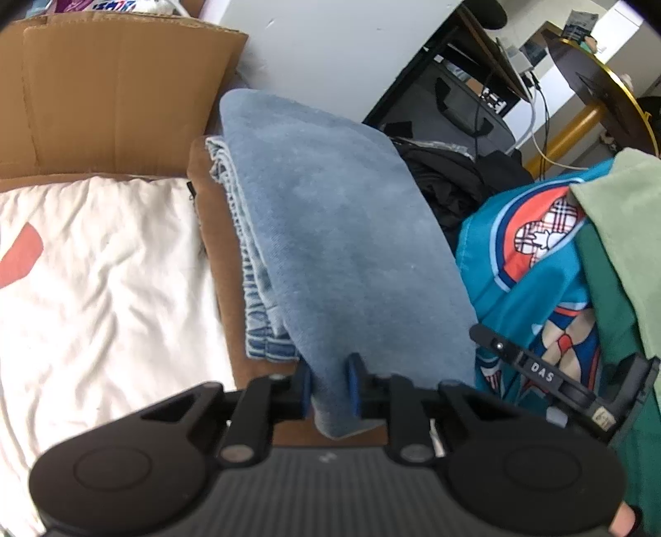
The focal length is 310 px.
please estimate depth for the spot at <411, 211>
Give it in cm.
30.8 centimetres
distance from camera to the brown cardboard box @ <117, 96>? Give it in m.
0.204 metres
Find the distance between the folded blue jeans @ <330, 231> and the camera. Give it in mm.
203 millimetres
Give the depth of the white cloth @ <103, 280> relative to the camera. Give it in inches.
9.3 inches
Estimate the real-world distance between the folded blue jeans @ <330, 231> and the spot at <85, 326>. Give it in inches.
9.3 inches
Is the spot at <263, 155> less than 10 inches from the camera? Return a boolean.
true
